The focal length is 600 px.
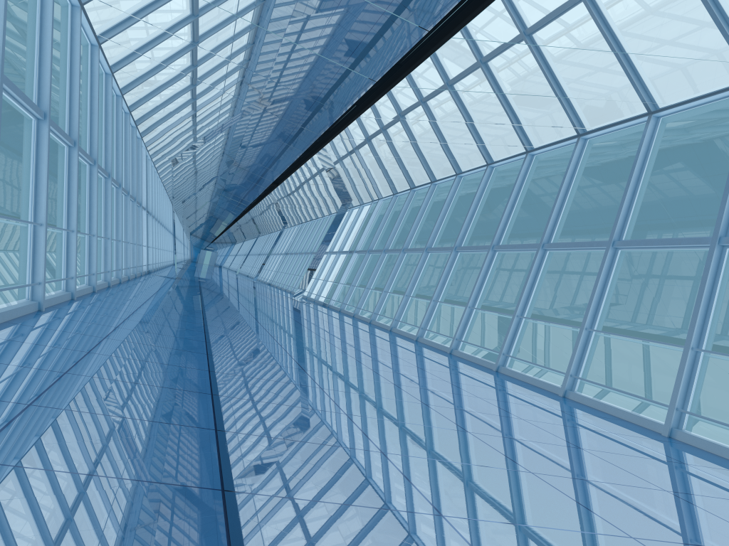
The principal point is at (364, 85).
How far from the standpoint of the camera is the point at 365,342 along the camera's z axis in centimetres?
1098

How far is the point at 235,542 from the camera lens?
6.92ft

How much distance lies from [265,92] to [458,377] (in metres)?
5.46

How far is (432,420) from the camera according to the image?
4.93 meters

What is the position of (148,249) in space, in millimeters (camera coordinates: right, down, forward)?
(-8581, 6512, 23938)

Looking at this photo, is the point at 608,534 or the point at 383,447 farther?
the point at 383,447

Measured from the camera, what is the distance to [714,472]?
16.4 feet

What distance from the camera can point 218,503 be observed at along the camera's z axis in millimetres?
2413

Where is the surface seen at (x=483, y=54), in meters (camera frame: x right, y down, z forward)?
(1.36, -0.36, 6.92)

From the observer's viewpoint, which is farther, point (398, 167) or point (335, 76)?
point (398, 167)

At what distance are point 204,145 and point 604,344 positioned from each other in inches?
1255

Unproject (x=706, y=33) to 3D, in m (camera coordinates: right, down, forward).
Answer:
(3.58, -0.55, 6.31)

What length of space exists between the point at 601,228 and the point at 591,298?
3511 cm

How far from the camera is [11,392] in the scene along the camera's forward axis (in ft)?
11.3

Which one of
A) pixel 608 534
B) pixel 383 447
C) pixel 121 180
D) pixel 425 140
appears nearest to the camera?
pixel 608 534

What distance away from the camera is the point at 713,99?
8.89 metres

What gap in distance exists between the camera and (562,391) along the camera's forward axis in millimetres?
8354

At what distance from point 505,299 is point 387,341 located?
79.5ft

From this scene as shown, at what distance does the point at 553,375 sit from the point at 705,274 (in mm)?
32587

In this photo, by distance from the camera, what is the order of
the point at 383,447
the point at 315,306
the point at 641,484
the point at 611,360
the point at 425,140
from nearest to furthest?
the point at 383,447 → the point at 641,484 → the point at 425,140 → the point at 315,306 → the point at 611,360

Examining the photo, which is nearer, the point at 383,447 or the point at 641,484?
the point at 383,447

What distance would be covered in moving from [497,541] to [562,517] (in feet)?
2.30

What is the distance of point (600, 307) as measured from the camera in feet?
28.8
